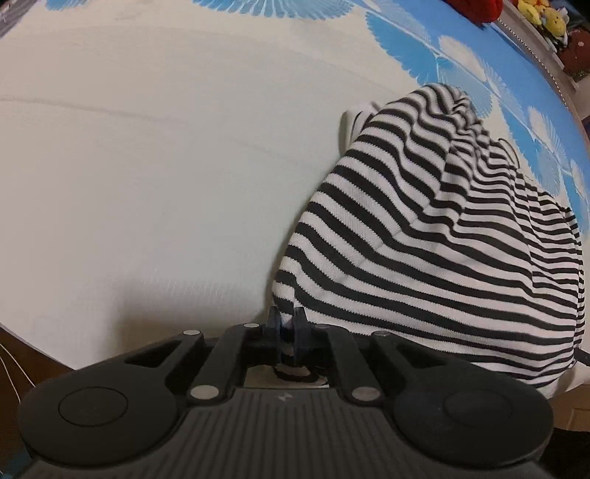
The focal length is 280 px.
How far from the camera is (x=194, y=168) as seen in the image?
19.1cm

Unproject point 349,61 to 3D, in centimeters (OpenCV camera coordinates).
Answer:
(7.2, -21.8, 26.3)

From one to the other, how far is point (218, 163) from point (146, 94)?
104 mm

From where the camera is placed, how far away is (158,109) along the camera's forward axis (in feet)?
0.633

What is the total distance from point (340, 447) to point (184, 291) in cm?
15.0

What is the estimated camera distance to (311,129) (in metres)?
0.226

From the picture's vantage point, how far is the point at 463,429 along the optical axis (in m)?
0.042

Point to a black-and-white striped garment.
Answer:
[424,235]

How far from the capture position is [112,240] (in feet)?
0.541

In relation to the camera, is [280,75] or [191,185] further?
[280,75]

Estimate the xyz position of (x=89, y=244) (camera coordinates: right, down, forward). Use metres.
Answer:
(-0.143, -0.002, 0.160)

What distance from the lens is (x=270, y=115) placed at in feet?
0.718

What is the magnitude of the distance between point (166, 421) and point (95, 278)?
15.5 cm

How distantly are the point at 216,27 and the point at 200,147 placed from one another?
0.178 m

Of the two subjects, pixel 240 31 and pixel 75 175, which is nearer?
pixel 75 175

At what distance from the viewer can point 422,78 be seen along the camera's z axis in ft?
0.968

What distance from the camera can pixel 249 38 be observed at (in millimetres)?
236

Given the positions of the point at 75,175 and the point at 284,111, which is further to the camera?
the point at 284,111
